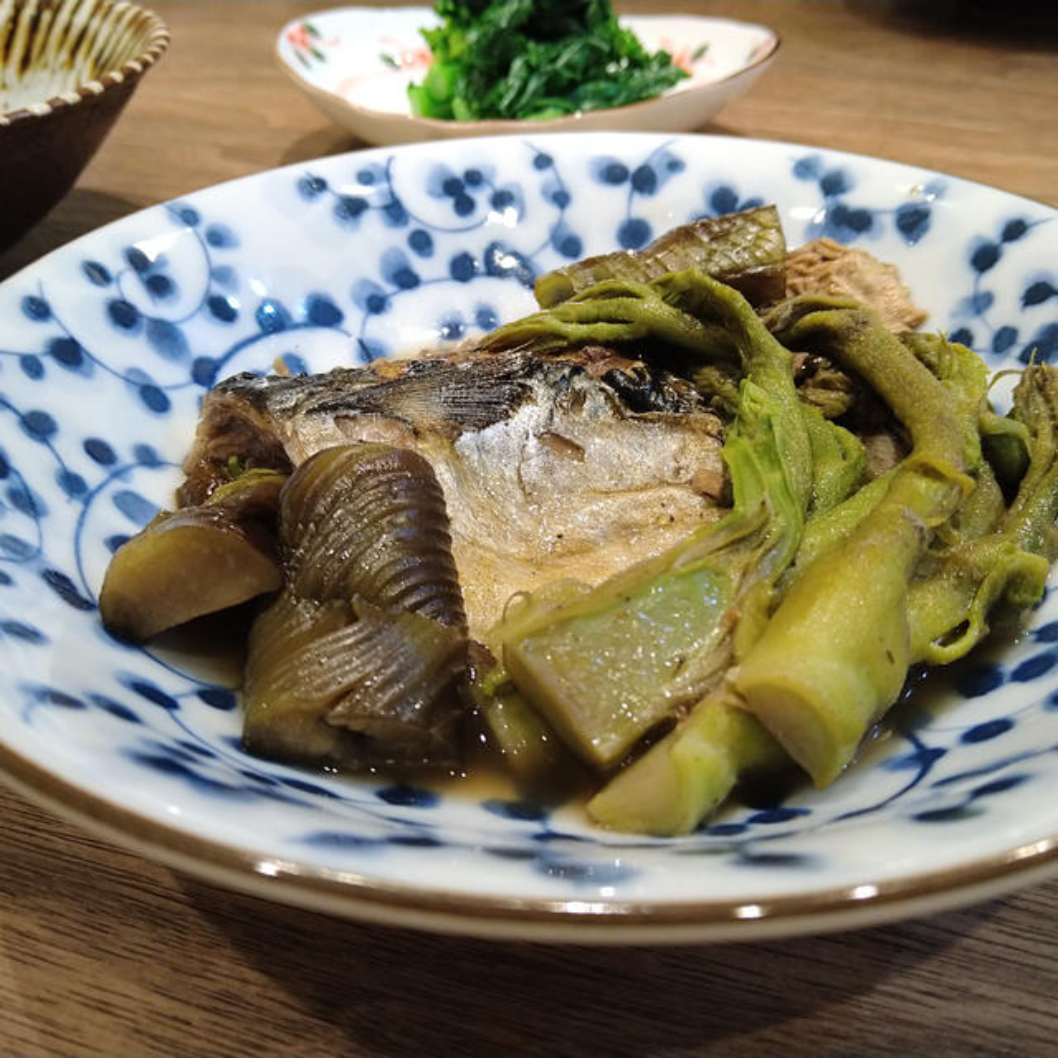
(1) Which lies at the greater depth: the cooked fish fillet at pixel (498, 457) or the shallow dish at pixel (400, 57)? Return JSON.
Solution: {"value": "shallow dish"}
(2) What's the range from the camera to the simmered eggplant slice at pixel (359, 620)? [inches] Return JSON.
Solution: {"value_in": 8.4}
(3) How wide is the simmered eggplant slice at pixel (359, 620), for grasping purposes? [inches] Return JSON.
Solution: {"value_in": 1.1}
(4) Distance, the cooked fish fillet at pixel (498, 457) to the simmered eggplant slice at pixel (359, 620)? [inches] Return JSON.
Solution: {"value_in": 1.7}
